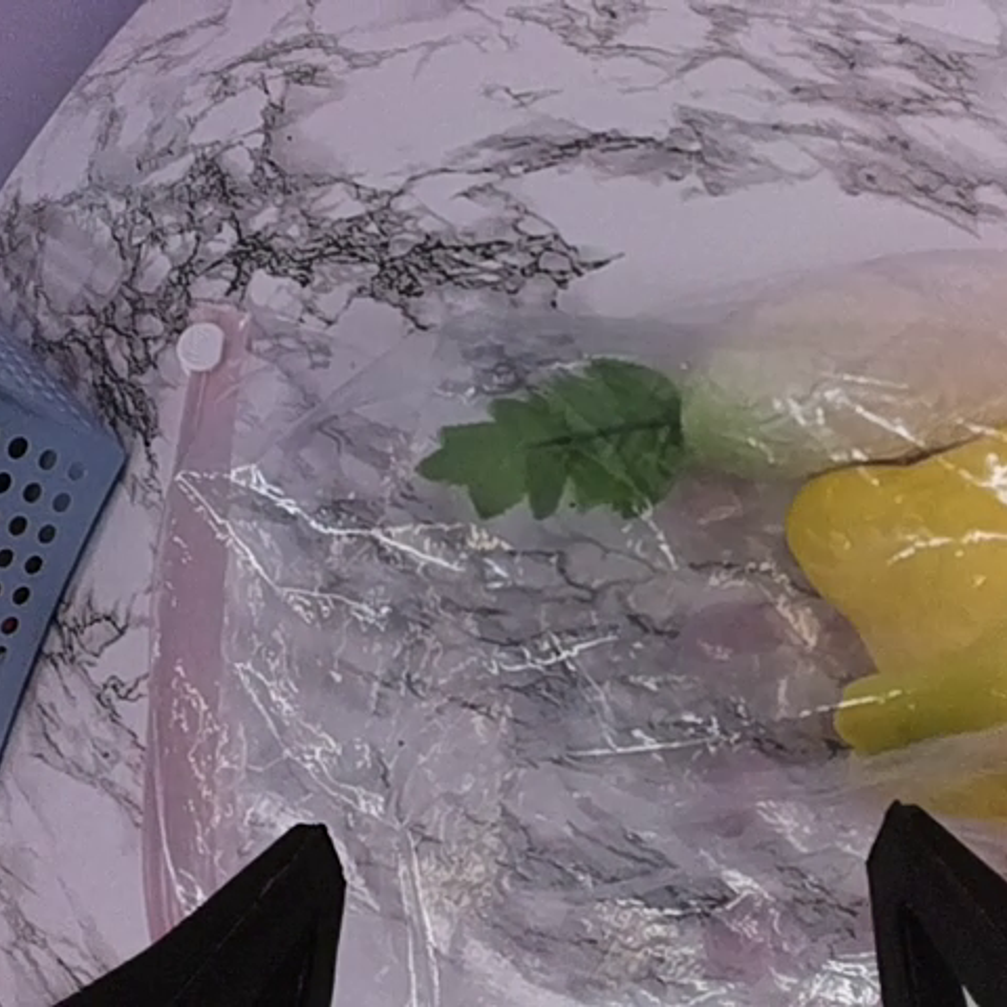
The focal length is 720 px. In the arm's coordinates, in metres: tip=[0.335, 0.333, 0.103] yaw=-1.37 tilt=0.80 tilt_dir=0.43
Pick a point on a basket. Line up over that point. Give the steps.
Basket: at (28, 470)
Spot straight below the gripper: (681, 794)
Error right in the image ≈ -0.226 m
Error up in the image ≈ 0.096 m
Image right, in the arm's axes = (cos(yaw), sin(yaw)) = (cos(-1.37), sin(-1.37)) = (0.199, -0.980)
Image up, in the arm's axes = (-sin(yaw), cos(yaw)) = (0.980, 0.199)
Move = error right × image right + error up × image up = -0.226 × (0.199, -0.980) + 0.096 × (0.980, 0.199) = (0.049, 0.241) m
Goal = tip + move = (0.335, 0.333) + (0.049, 0.241) = (0.384, 0.574) m
Length of the move = √(0.049² + 0.241²) = 0.246 m
Lined up to begin with (within 0.02 m)? 0.246 ≥ 0.02, so no
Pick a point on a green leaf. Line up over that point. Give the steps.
Green leaf: at (596, 431)
Spot straight below the gripper: (681, 794)
Error right in the image ≈ -0.013 m
Error up in the image ≈ 0.087 m
Image right, in the arm's axes = (cos(yaw), sin(yaw)) = (cos(-1.37), sin(-1.37)) = (0.199, -0.980)
Image up, in the arm's axes = (-sin(yaw), cos(yaw)) = (0.980, 0.199)
Move = error right × image right + error up × image up = -0.013 × (0.199, -0.980) + 0.087 × (0.980, 0.199) = (0.083, 0.030) m
Goal = tip + move = (0.335, 0.333) + (0.083, 0.030) = (0.418, 0.363) m
Length of the move = √(0.083² + 0.030²) = 0.088 m
Lined up to begin with (within 0.02 m)? 0.088 ≥ 0.02, so no
